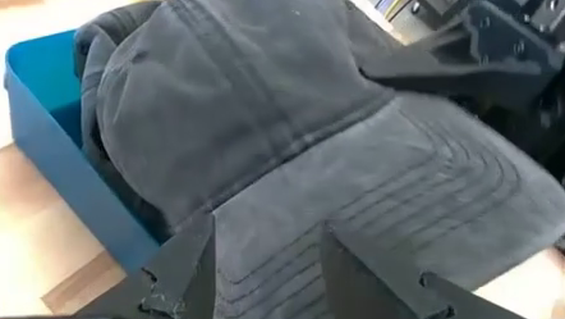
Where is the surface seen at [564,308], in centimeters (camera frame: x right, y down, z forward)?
(34.5, 18.3, 54.6)

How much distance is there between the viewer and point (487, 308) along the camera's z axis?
6.6 cm

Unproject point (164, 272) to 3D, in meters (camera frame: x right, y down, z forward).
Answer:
(-0.021, 0.020, 0.071)

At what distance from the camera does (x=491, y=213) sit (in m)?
0.127

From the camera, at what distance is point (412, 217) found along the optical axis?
0.413 ft

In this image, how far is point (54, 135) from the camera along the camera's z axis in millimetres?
217

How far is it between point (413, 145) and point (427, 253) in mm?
36

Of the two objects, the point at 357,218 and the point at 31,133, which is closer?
the point at 357,218

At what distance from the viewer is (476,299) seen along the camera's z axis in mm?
69

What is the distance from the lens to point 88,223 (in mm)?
251

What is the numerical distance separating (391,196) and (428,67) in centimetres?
7.3

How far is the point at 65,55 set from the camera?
260 mm

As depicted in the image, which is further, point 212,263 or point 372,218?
point 372,218

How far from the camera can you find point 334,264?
0.096 meters

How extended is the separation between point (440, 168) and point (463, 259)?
0.095ft

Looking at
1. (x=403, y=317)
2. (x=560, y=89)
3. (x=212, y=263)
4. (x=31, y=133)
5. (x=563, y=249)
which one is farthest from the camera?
(x=563, y=249)

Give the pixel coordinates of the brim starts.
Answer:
(354, 50)

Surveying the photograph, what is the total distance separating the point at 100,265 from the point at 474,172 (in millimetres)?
216
